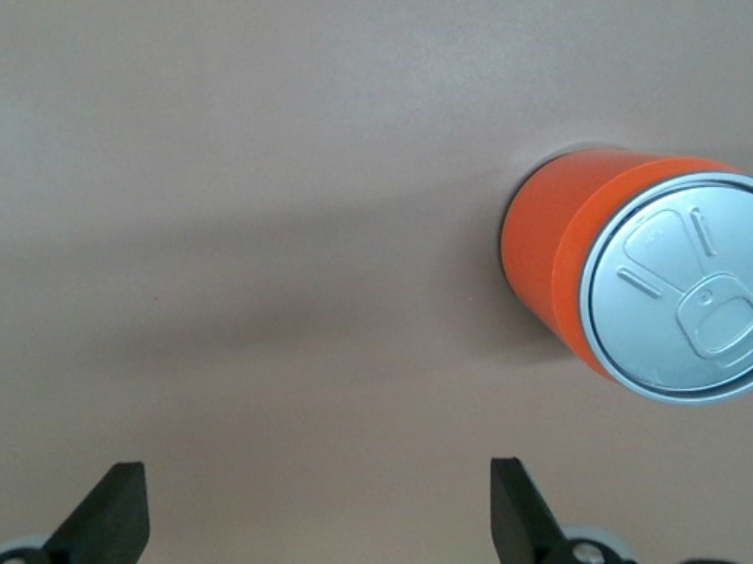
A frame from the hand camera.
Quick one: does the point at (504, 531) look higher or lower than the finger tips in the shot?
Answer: lower
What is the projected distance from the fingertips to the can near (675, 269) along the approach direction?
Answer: approximately 0.230 m
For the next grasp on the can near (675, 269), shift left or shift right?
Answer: right
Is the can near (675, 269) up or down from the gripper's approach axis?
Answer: up
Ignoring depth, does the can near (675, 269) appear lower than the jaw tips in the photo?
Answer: no
